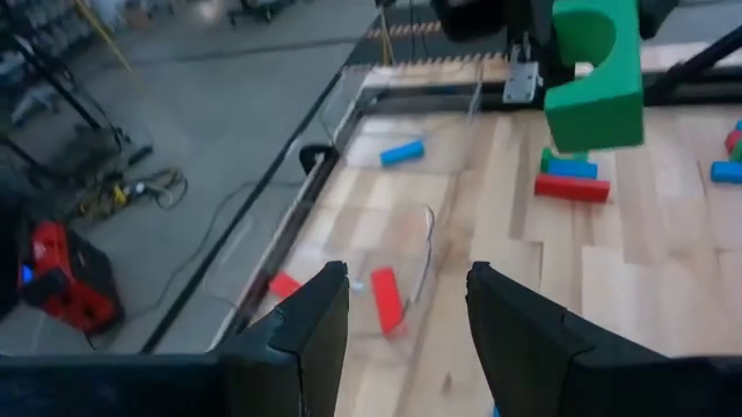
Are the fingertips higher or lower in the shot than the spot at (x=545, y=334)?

higher

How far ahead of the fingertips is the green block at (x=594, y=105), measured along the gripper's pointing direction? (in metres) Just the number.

0.030

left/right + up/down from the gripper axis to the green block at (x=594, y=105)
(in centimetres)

right: 6.1 and up: 4.6

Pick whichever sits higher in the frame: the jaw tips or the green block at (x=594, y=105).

the green block at (x=594, y=105)

